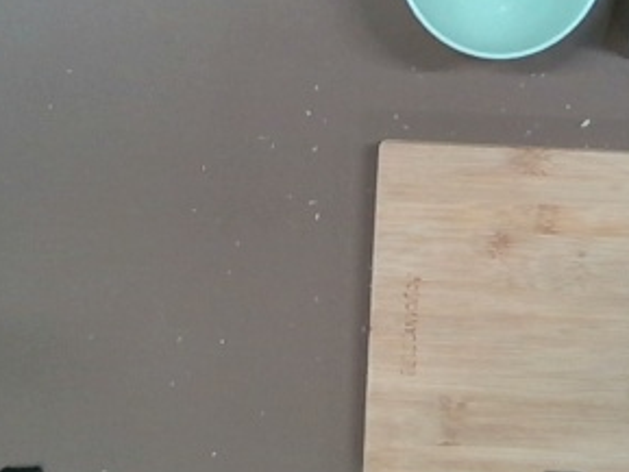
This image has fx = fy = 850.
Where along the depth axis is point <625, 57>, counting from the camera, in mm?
519 millimeters

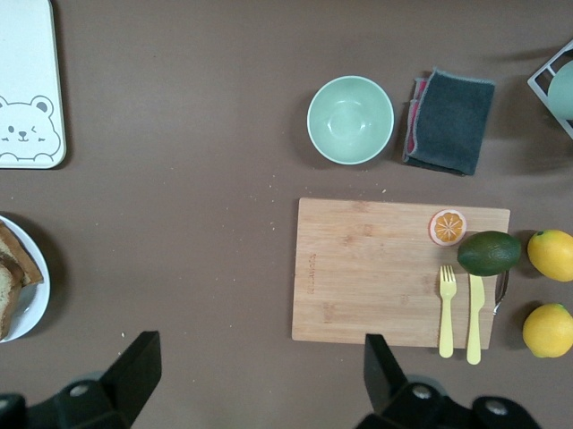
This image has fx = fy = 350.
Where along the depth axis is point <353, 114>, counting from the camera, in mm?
508 millimeters

